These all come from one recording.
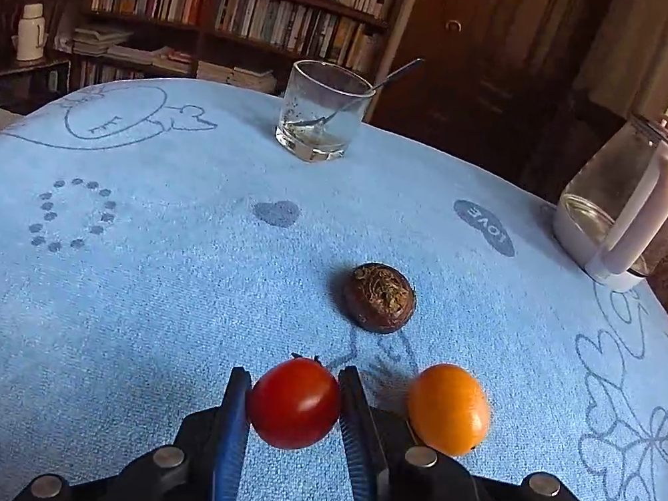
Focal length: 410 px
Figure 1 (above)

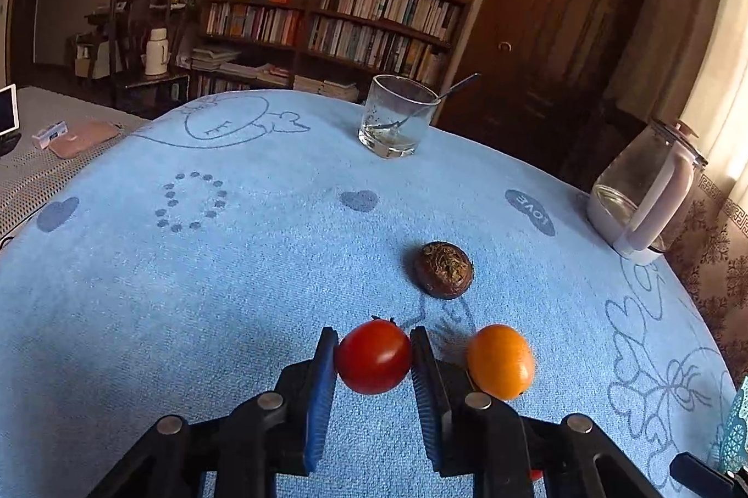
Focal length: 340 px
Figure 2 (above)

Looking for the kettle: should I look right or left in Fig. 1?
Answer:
left
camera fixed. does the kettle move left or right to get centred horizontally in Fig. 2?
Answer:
right
